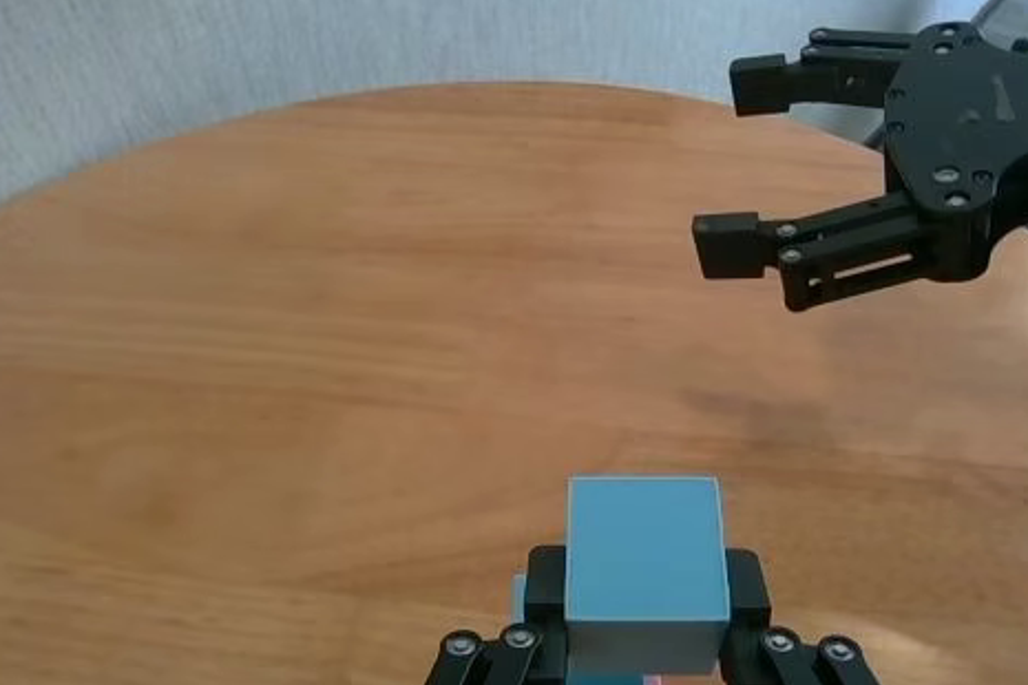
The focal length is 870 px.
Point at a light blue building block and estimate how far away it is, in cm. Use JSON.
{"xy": [646, 557], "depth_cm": 16.4}
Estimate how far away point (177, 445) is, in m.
0.311
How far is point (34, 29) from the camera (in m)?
0.387
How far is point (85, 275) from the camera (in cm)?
37.2
